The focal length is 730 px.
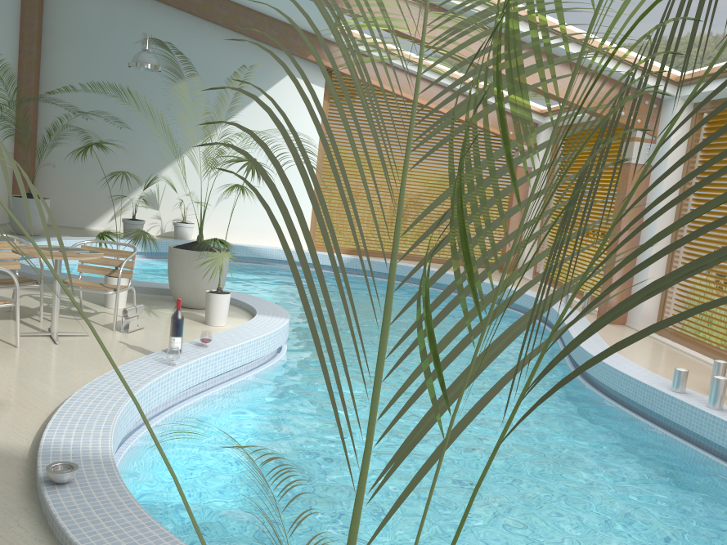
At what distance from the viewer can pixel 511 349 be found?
885 cm

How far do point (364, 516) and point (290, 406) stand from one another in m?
1.86

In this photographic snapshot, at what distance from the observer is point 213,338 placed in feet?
20.6

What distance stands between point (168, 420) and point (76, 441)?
1411 mm

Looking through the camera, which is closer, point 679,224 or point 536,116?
point 679,224

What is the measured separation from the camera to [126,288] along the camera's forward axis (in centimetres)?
665

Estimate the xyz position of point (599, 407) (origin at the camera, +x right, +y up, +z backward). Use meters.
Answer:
(2.19, -1.25, -6.73)

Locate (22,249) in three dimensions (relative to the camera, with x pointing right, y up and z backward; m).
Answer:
(-2.75, 0.18, -5.84)

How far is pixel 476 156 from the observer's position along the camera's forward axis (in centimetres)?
47

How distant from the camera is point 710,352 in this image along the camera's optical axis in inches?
330

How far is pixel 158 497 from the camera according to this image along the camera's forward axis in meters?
3.96

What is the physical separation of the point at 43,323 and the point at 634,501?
502 cm

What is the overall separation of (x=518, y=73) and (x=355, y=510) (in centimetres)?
55

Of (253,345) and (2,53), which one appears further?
(2,53)

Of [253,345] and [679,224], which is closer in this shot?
[679,224]

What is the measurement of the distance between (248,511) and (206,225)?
11112 millimetres

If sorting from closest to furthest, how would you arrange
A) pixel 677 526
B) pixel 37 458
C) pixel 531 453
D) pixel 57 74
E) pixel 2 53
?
pixel 37 458 → pixel 677 526 → pixel 531 453 → pixel 2 53 → pixel 57 74

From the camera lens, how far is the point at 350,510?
4.07 m

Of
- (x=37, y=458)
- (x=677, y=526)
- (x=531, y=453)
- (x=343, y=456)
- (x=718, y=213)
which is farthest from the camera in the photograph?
(x=718, y=213)

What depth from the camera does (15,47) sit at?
13.3 meters

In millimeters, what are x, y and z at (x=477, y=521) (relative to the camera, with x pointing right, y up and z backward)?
(650, -1416, -4109)

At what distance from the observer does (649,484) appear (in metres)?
4.96

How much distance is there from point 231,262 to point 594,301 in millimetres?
13453
